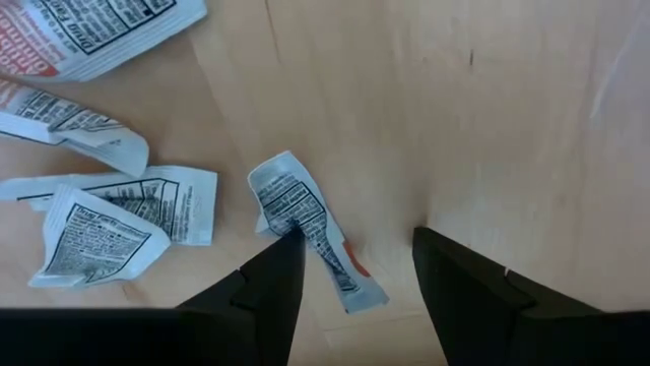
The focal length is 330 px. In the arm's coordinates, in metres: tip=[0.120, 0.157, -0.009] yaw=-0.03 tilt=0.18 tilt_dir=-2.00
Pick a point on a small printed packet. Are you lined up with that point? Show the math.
Small printed packet: pixel (305, 220)
Spot straight below the gripper: (359, 240)
Error right in the picture ≈ -0.017 m
Error up in the picture ≈ 0.008 m
Picture right, in the arm's axes = (cos(yaw), sin(yaw)) = (cos(-0.03), sin(-0.03)) = (1.000, -0.030)
Picture up, in the arm's axes = (-sin(yaw), cos(yaw)) = (0.030, 1.000)
Move = error right * picture right + error up * picture up = -0.017 * (1.000, -0.030) + 0.008 * (0.030, 1.000) = (-0.017, 0.009) m
Goal = tip + move = (0.120, 0.157) + (-0.017, 0.009) = (0.103, 0.166) m
Distance to move = sqrt((-0.017)^2 + 0.009^2) = 0.019 m
Lined up (within 0.02 m)? 0.019 < 0.02, so yes
